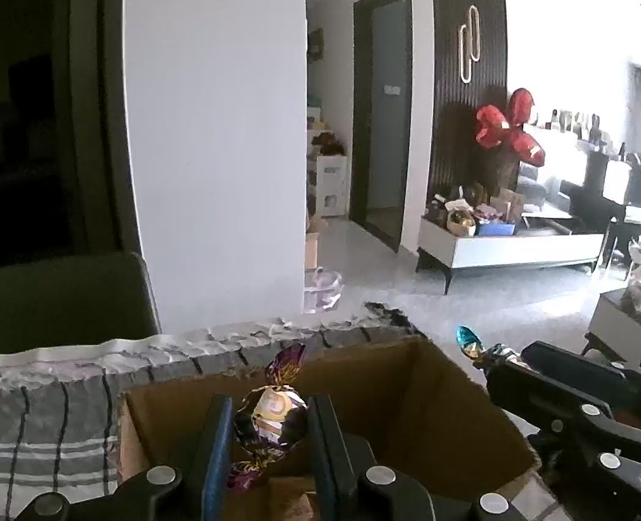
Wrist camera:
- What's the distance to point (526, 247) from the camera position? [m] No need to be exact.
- 2.4 m
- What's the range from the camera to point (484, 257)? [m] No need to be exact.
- 2.3 m
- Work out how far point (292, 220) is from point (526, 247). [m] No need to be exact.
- 1.9 m
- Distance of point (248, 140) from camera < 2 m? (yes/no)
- yes
